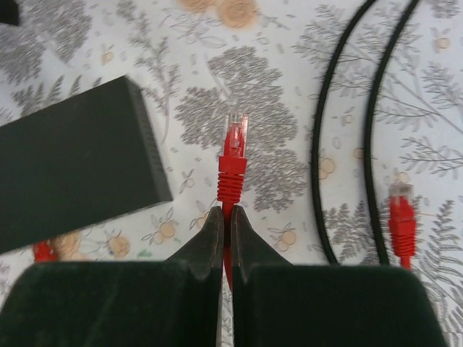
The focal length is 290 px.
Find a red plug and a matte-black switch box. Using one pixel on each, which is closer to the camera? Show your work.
Red plug: at (402, 222), depth ≈ 16.4 cm
Matte-black switch box: at (81, 165), depth ≈ 21.3 cm
Compare the depths: 16.4 < 21.3
Answer: red plug
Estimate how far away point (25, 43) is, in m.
0.257
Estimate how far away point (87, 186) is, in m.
0.211
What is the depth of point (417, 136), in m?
0.198
